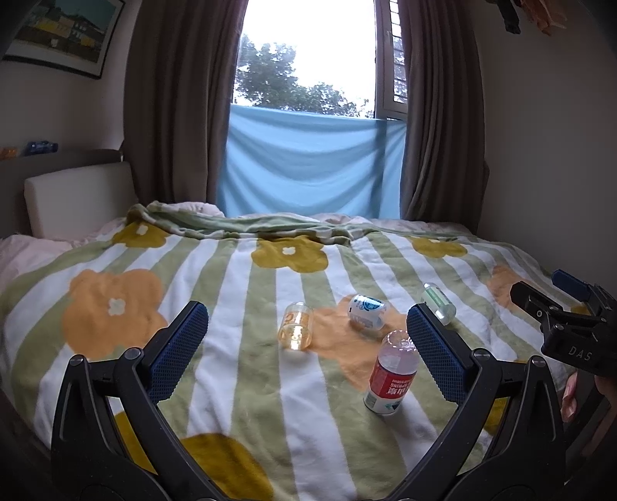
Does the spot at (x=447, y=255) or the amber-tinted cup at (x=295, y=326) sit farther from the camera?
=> spot at (x=447, y=255)
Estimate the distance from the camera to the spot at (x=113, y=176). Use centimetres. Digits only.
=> 78.7
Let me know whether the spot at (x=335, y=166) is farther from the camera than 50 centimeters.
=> yes
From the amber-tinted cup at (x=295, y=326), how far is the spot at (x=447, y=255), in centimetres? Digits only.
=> 63.3
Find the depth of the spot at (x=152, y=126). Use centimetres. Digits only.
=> 90.1
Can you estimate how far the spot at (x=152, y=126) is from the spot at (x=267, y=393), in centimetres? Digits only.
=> 122.5
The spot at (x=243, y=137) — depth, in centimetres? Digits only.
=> 117.9
